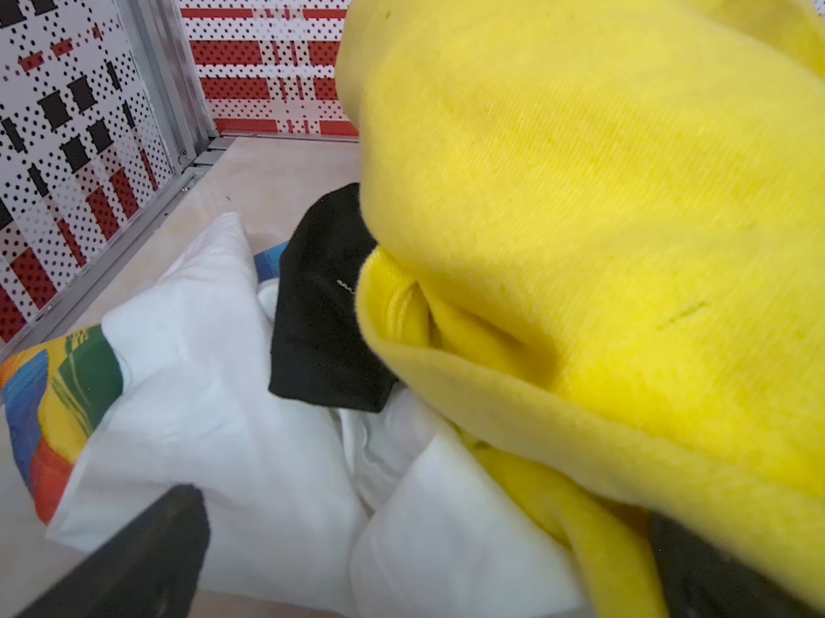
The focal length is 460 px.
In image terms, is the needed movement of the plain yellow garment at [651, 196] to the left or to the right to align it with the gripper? left
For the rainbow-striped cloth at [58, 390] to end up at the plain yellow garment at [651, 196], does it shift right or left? right
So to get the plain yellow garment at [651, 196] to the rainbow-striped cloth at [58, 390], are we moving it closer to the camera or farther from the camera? farther
